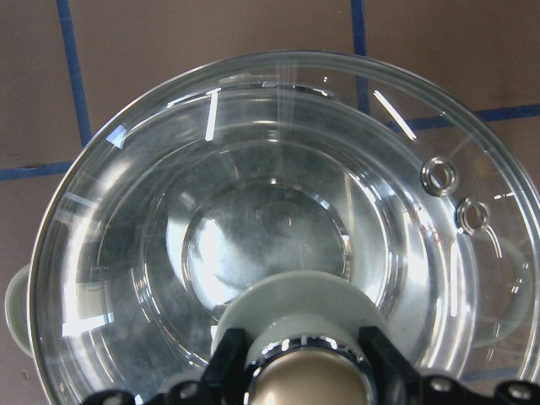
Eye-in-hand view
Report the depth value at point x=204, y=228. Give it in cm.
approx. 27.2 cm
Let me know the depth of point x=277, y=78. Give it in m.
approx. 0.196 m
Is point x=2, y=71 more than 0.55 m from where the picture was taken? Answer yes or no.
no
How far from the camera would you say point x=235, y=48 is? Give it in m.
approx. 0.341 m
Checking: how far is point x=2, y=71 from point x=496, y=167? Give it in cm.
approx. 40.2 cm
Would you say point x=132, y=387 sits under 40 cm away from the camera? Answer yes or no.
yes
